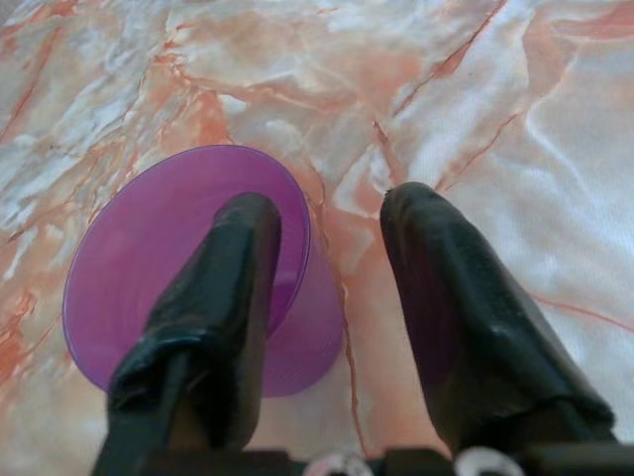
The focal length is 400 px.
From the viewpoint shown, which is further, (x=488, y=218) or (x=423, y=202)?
(x=488, y=218)

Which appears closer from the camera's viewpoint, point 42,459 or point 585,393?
point 585,393

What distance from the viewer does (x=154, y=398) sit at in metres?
0.06

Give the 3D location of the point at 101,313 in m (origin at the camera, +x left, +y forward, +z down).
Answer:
(0.066, 0.123, 0.025)

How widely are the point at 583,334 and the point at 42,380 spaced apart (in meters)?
0.23

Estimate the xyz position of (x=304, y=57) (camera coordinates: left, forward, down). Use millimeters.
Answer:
(7, 257, -114)

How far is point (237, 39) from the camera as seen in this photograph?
29.4cm

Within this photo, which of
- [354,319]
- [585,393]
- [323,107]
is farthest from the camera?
[323,107]

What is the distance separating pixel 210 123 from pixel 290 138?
63mm

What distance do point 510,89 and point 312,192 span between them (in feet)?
0.35

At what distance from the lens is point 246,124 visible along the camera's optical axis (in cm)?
24.1

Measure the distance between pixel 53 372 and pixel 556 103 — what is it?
269 millimetres

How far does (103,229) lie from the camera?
135 millimetres

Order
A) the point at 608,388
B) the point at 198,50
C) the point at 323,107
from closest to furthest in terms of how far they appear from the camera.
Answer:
the point at 608,388, the point at 323,107, the point at 198,50

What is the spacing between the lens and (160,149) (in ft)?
0.84

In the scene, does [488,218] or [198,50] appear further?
[198,50]

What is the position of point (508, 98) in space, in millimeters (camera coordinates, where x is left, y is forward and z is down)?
(-92, 188, -64)

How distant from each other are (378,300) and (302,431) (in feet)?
0.18

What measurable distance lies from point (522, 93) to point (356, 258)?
112mm

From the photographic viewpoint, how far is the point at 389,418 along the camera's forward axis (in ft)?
0.45

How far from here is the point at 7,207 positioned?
282 mm

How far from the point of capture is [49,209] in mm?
266

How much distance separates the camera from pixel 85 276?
0.13 meters
